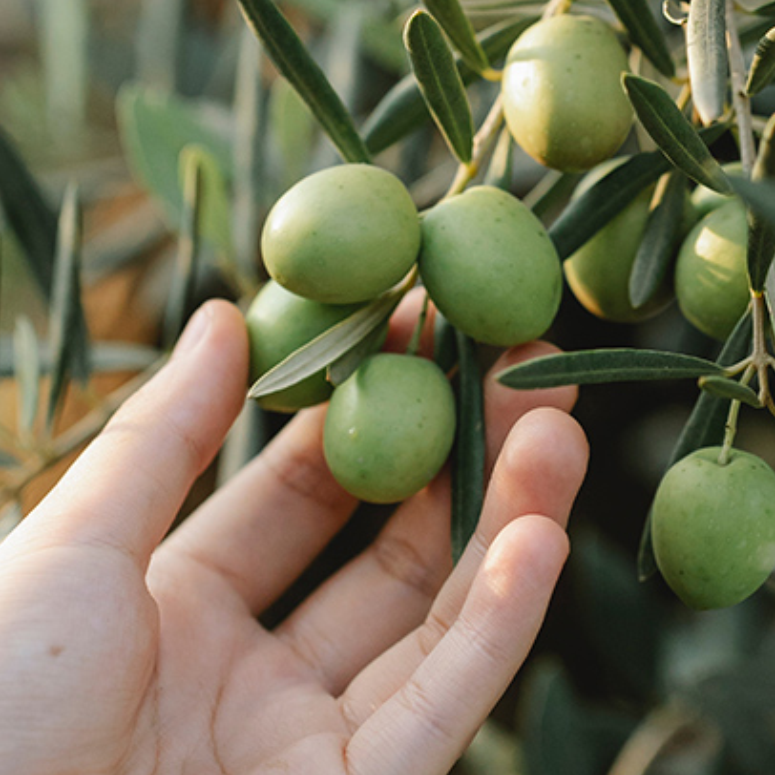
Question: If I'm looking through this camera, how far away is the small unripe olive at 718,527?
(1) 2.9 inches
(2) 6.8 inches
(3) 4.5 inches
Answer: (2)

